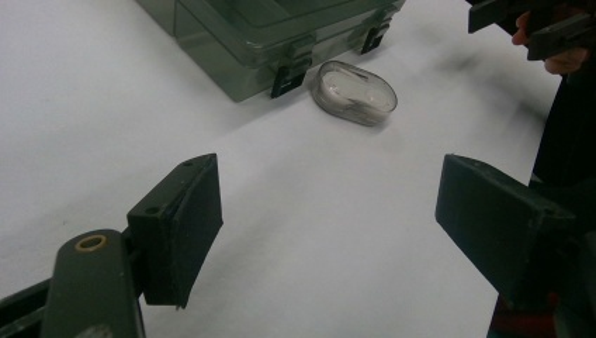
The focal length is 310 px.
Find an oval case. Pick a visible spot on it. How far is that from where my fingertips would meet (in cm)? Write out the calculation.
Where the fingertips would meet: pixel (325, 174), depth ≈ 11.2 cm
Oval case: pixel (356, 90), depth ≈ 21.9 cm
Ahead = object depth − fingertip depth = 21.9 − 11.2 = 10.7 cm
Right of the fingertips ≈ 3.2 cm
Down from the fingertips ≈ -5.8 cm
Straight-line distance = √(ahead² + right² + down²) = √(10.7² + 3.2² + (-5.8)²) = 12.6 cm
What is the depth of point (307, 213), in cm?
17.1
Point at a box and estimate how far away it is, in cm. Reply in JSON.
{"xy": [260, 35], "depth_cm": 16.6}
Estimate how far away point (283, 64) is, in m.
0.184
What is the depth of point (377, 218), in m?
0.188
